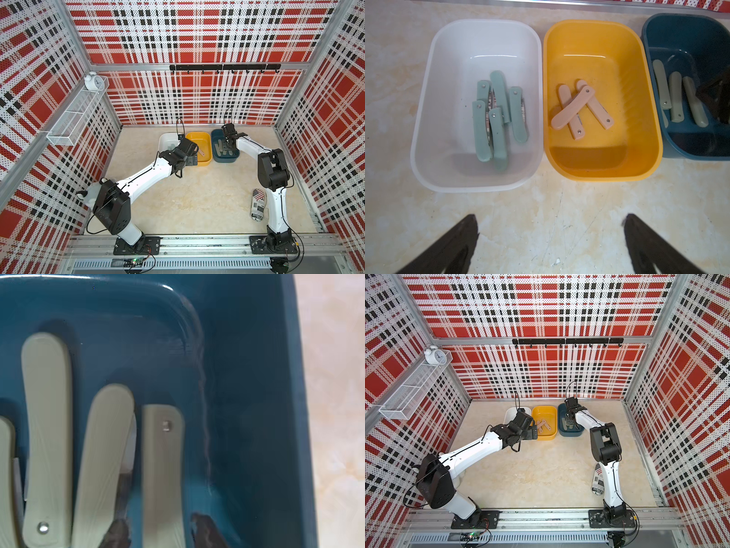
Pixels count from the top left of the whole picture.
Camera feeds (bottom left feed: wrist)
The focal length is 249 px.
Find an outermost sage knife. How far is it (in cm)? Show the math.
Position in the image: (163, 454)
Endpoints: (142, 514), (183, 512)
Apparent size = √((183 − 142)² + (514 − 512)²) = 41 px
True size ≈ 2.1 cm
Distance = focal length × true size / apparent size = 249 × 2.1 / 41 = 12.8 cm
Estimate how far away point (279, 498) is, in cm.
9.1
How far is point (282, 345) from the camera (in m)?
0.090
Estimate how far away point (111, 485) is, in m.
0.127
